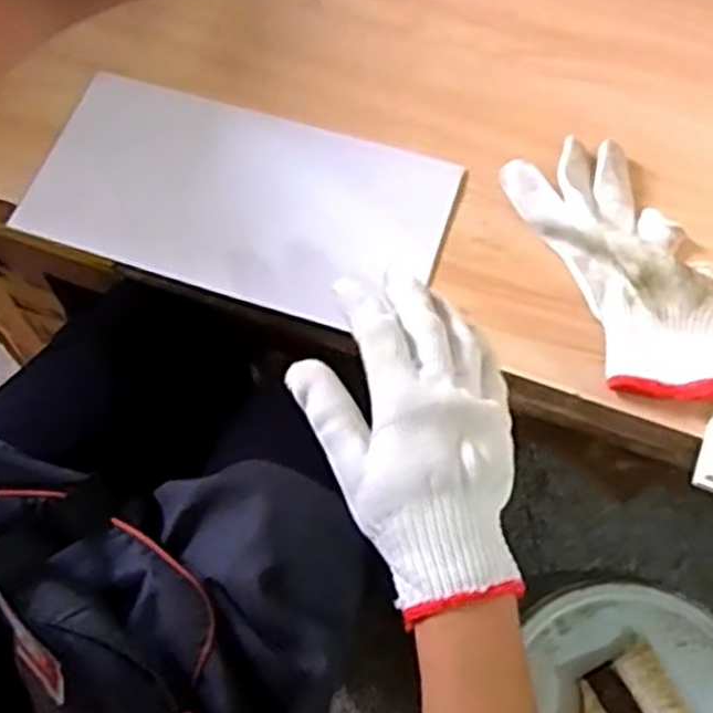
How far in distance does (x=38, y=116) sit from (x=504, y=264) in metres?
0.33

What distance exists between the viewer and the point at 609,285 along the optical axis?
1.767 ft

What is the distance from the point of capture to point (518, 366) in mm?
521

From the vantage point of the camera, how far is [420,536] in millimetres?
396

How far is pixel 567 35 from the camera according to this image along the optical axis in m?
0.62

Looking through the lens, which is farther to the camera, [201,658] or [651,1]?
[651,1]

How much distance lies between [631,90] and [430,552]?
0.39 meters

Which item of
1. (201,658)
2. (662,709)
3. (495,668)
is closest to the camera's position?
(495,668)

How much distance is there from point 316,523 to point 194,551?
8.8cm

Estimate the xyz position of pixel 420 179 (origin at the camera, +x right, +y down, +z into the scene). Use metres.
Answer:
(0.042, -0.114, 0.568)

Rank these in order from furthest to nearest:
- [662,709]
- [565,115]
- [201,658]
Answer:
[662,709]
[565,115]
[201,658]

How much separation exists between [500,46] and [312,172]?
175 millimetres

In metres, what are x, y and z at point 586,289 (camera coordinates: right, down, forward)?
(0.143, -0.042, 0.542)

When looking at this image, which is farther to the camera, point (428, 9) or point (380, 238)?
point (428, 9)

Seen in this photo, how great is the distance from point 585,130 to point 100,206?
1.076ft

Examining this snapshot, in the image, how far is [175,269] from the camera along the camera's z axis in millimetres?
542

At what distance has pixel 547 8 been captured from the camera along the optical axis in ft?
2.06

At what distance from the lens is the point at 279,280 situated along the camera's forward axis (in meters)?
0.54

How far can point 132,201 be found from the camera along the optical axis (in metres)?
0.55

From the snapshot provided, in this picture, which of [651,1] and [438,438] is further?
[651,1]

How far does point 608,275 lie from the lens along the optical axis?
54.0 centimetres

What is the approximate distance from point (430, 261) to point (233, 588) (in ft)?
0.83

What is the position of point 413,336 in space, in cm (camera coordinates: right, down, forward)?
(2.9, -1.0, 44.2)
